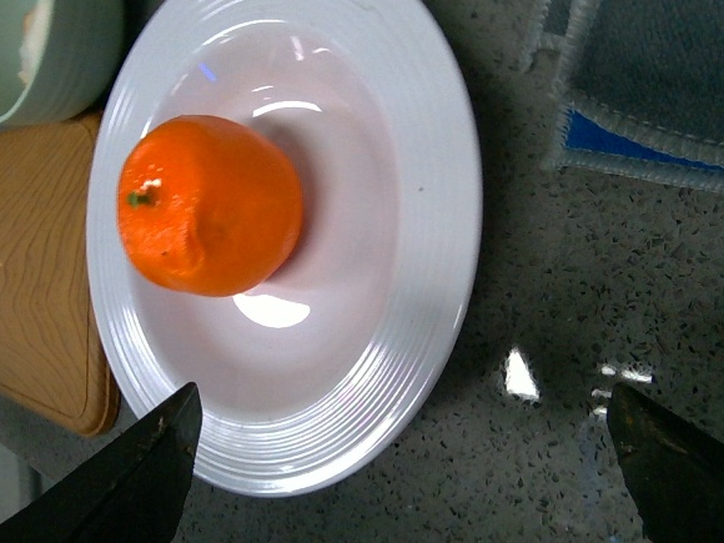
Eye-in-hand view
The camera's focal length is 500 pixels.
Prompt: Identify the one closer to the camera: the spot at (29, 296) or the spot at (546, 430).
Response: The spot at (546, 430).

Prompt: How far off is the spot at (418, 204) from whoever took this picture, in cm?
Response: Approximately 16.0 cm.

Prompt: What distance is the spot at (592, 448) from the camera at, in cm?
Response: Approximately 15.6 cm.

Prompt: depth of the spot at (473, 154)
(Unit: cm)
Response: Approximately 14.7 cm.

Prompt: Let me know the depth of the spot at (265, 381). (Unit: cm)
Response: Approximately 21.3 cm.

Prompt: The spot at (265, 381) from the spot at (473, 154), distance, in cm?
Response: Approximately 12.9 cm.

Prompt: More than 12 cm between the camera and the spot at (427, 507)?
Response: Yes.

